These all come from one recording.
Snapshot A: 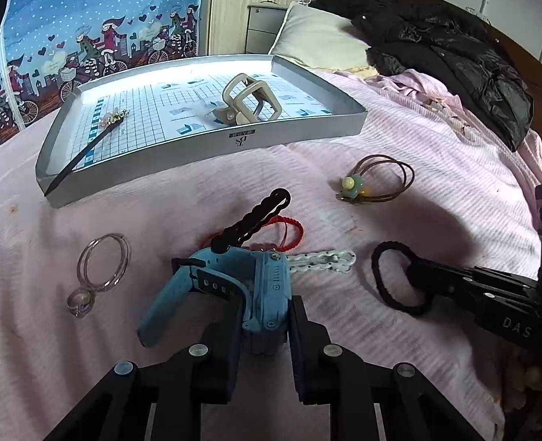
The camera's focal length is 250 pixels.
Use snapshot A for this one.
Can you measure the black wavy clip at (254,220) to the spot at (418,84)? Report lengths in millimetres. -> 608 mm
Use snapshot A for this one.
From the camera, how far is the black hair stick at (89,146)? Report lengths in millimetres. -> 173 mm
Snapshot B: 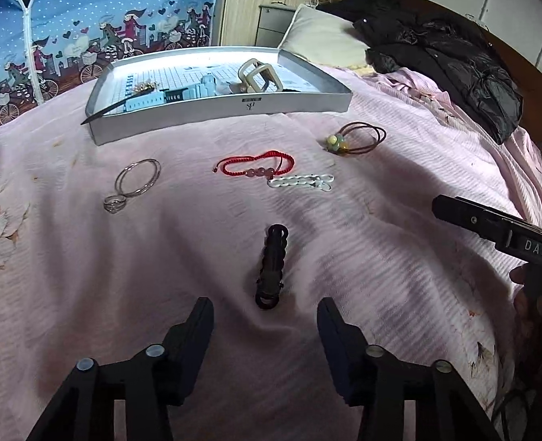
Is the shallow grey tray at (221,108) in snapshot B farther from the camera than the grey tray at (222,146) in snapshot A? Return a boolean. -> true
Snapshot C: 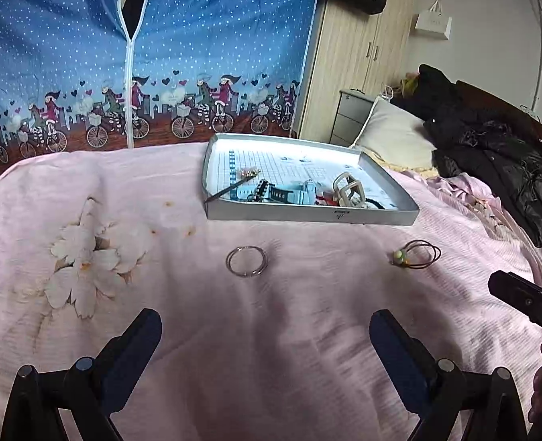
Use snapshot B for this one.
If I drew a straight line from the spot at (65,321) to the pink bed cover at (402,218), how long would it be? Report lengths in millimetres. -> 271 mm
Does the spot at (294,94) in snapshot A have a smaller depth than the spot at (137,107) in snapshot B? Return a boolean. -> false
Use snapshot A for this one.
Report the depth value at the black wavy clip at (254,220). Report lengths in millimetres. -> 149 mm
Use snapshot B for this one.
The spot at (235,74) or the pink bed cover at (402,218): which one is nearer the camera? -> the pink bed cover at (402,218)
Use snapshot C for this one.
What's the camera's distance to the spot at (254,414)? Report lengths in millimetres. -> 125 mm
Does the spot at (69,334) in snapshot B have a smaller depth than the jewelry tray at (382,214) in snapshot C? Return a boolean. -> true
